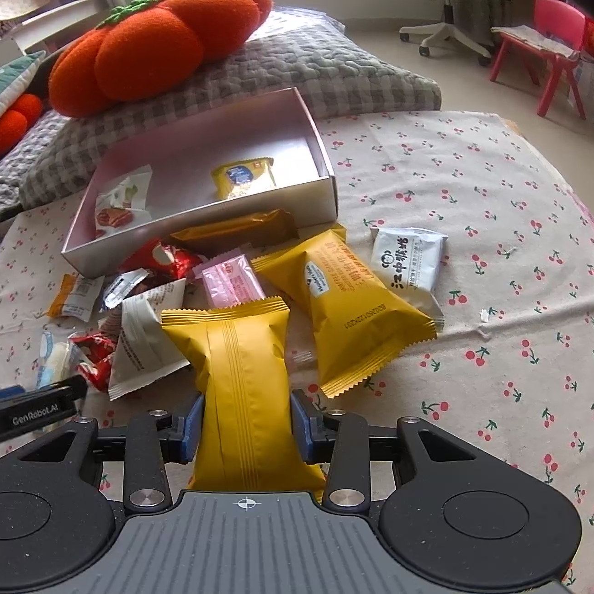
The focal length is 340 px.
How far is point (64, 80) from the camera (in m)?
0.331
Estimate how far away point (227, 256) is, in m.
0.248
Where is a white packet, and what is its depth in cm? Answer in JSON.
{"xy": [405, 256], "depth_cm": 21.5}
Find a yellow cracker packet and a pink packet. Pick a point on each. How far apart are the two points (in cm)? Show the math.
Yellow cracker packet: at (362, 324), depth: about 17.0 cm
Pink packet: at (230, 281), depth: about 22.7 cm
Difference in the image plane: about 7.6 cm
Depth difference = 22.7 - 17.0 = 5.7 cm
Distance = sqrt(difference in the image plane^2 + depth difference^2) = sqrt(7.6^2 + 5.7^2) = 9.5 cm
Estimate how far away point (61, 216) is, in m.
0.414
